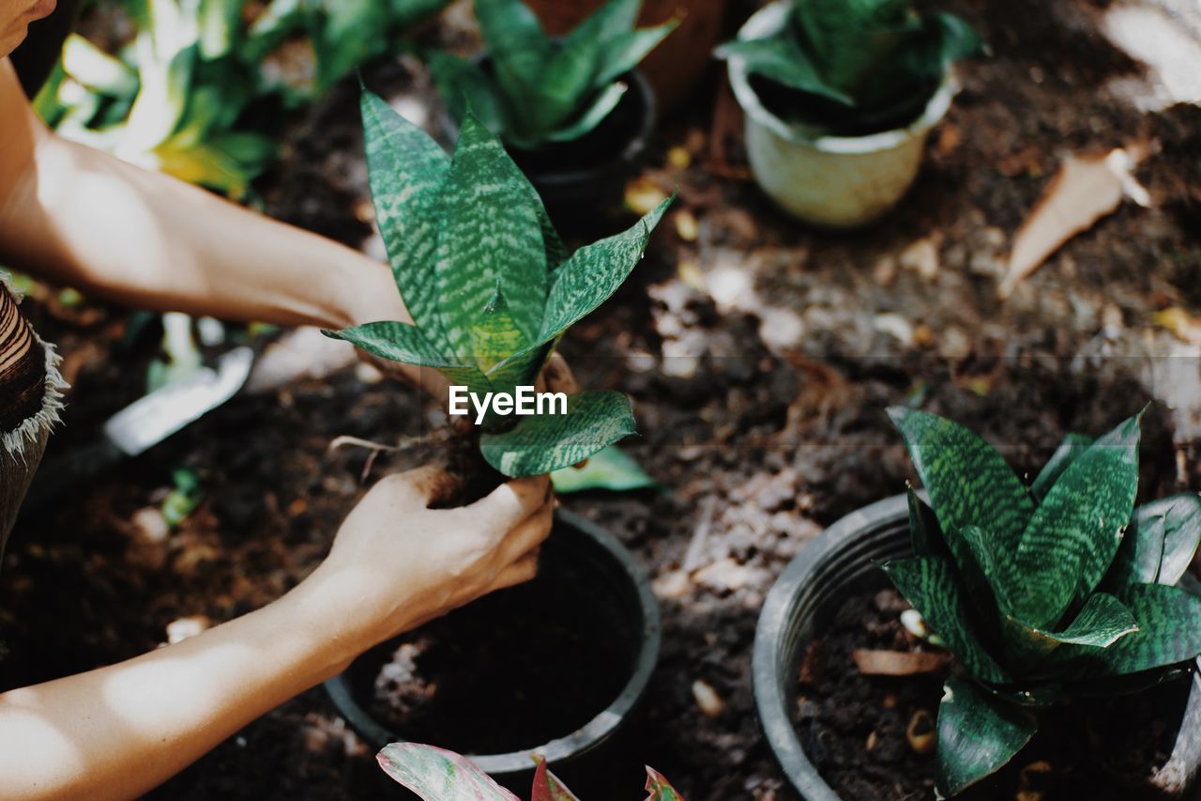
Would you say the gardening trowel or the black plastic pot at pixel (x=604, y=587) is farther from the camera? Use a full sentence.
Comparing how far the gardening trowel and the black plastic pot at pixel (x=604, y=587) are from the camera, the farther is the gardening trowel.
Taking depth into account, what's the distance between the black plastic pot at pixel (x=604, y=587) and the gardening trowel at pixel (x=143, y=426) (cm)? Use a full sentence.
From the black plastic pot at pixel (x=604, y=587) to the gardening trowel at pixel (x=143, y=426) it is 32.0 cm.
